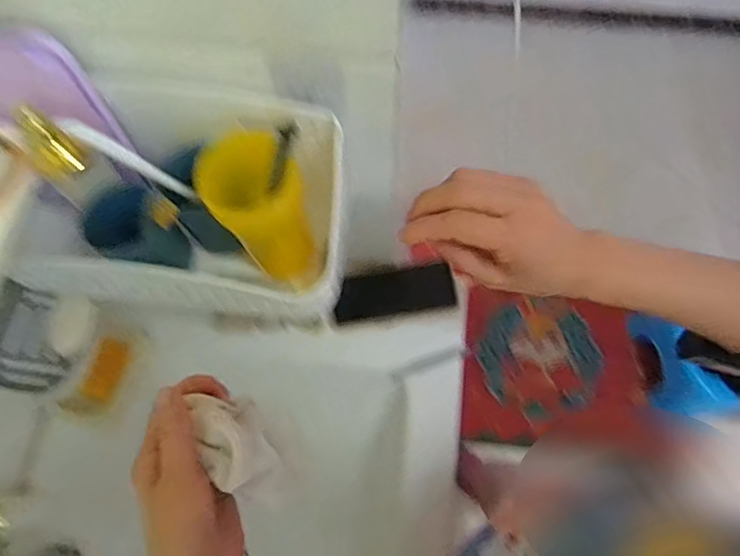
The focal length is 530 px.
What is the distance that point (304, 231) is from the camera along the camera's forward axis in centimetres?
46.8

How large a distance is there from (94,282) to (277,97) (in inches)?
11.54

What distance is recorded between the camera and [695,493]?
1.228 meters

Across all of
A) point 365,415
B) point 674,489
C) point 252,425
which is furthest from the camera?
point 674,489

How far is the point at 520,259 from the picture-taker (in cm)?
32.8

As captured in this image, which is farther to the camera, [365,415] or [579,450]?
[579,450]

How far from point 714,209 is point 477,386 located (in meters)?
0.939

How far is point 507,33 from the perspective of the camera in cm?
193.6

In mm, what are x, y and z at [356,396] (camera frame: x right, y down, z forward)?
(-17, 150, 669)

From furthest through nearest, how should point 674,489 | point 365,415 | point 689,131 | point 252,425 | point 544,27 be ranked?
point 544,27
point 689,131
point 674,489
point 365,415
point 252,425

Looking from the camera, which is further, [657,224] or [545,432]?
[657,224]

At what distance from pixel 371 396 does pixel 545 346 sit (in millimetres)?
879

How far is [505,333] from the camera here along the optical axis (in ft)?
4.658

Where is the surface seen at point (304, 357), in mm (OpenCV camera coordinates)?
(-85, 103, 684)

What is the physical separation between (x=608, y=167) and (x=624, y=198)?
11.9cm

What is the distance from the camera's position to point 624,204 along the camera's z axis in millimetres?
1748

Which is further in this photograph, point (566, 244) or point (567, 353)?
point (567, 353)

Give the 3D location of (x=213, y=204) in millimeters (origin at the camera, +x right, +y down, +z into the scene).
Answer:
(-115, -54, 388)

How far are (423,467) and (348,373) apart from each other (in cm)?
14.6

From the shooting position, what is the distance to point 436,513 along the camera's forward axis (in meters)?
0.615

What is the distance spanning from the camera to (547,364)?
1.403 m

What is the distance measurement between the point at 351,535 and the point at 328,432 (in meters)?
0.124

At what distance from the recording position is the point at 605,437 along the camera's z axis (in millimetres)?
1336
